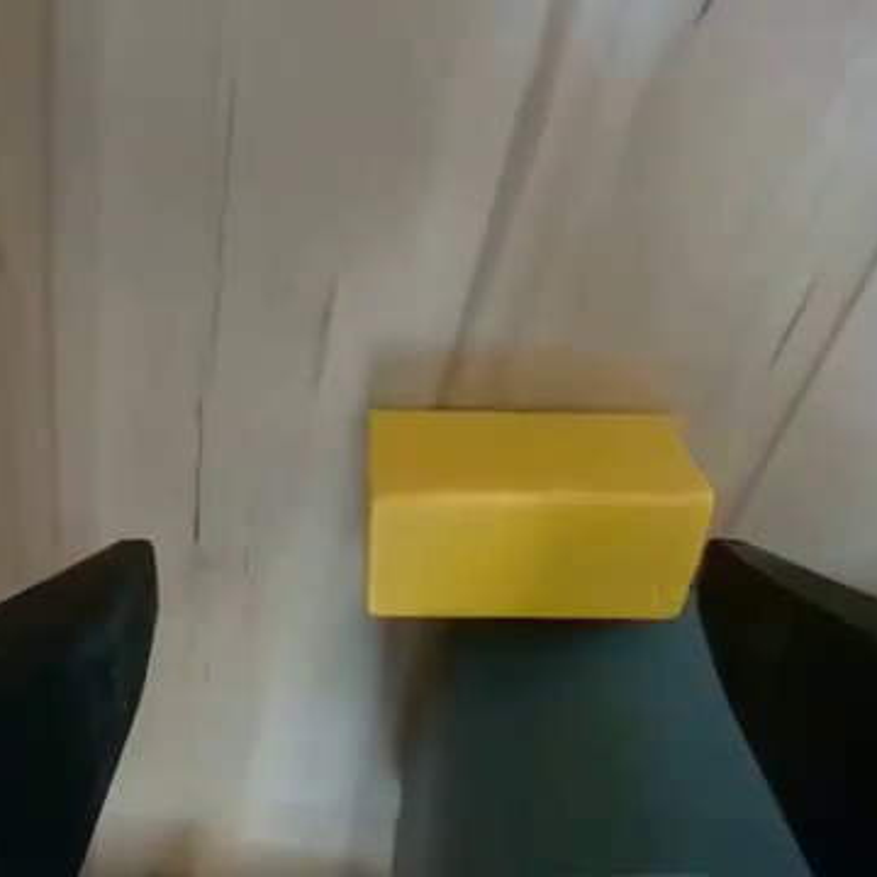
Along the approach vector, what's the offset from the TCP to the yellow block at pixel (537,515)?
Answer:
Approximately 2.8 cm.
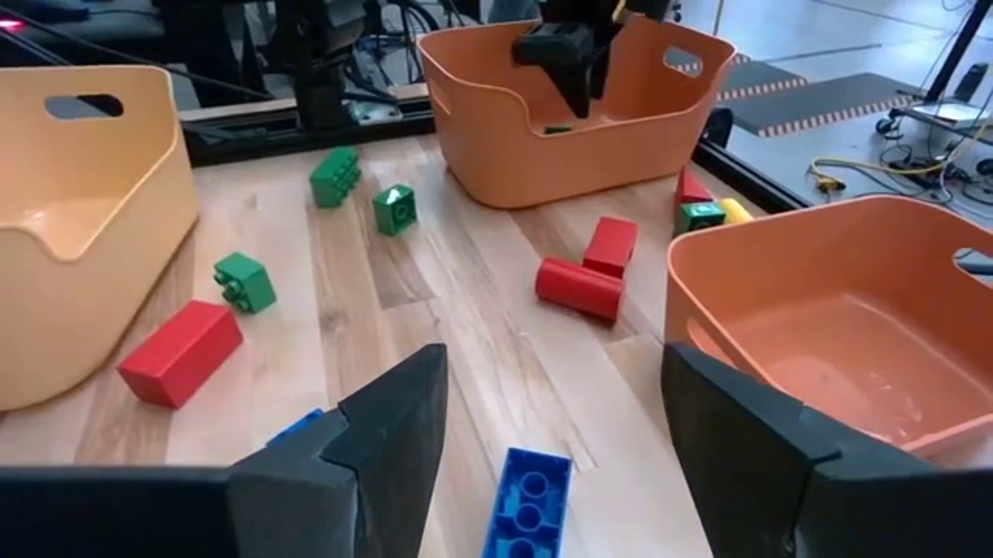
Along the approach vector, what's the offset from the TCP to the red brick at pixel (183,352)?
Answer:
Approximately 16.2 cm.
